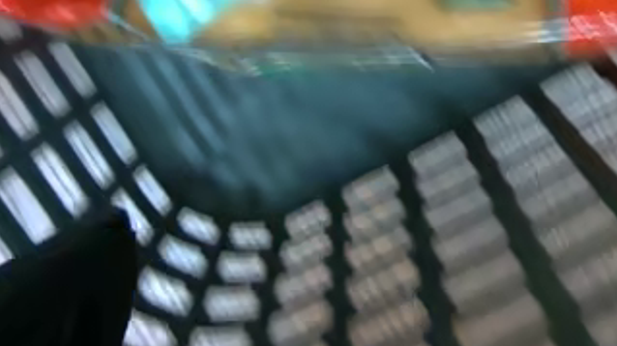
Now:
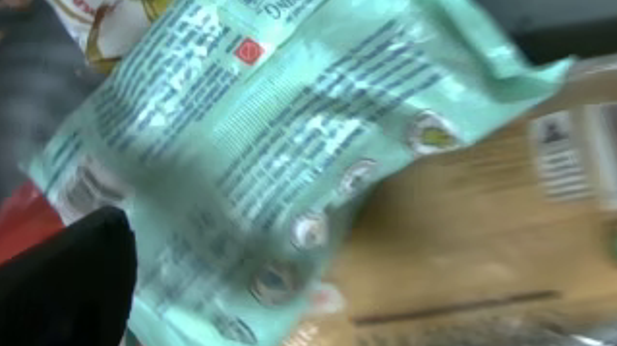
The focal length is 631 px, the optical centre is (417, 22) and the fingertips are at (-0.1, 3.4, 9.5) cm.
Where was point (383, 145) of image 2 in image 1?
out of view
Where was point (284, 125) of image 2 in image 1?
out of view
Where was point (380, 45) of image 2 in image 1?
out of view
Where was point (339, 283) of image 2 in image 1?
out of view
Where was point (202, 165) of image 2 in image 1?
out of view
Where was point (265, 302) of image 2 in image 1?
out of view
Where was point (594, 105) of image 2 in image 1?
out of view
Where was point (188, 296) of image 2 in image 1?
out of view
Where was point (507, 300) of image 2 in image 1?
[372, 18]
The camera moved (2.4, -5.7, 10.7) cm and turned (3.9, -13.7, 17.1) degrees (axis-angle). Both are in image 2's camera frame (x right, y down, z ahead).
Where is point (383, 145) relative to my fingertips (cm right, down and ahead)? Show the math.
Match in image 1: out of view, so can't triangulate
Depth by eye ≈ 14.4 cm
Right of the camera = (x - centre x) × depth / focal length = (383 - 417) × 14.4 / 631 = -0.8 cm
Down from the camera = (y - centre y) × depth / focal length = (145 - 22) × 14.4 / 631 = 2.8 cm
From the fingertips = (right, down, depth) - fingertips = (-0.8, 2.8, 14.4) - (-0.1, 3.4, 9.5) = (-0.7, -0.6, 4.9) cm
If I closed now, would that point be between the fingertips? no
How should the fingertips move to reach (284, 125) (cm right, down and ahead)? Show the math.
Match in image 1: out of view, so can't triangulate
Depth by eye ≈ 14.4 cm
Right of the camera = (x - centre x) × depth / focal length = (284 - 417) × 14.4 / 631 = -3.0 cm
Down from the camera = (y - centre y) × depth / focal length = (125 - 22) × 14.4 / 631 = 2.4 cm
From the fingertips = (right, down, depth) - fingertips = (-3.0, 2.4, 14.4) - (-0.1, 3.4, 9.5) = (-2.9, -1.0, 4.9) cm
If I closed now, would that point be between the fingertips? no
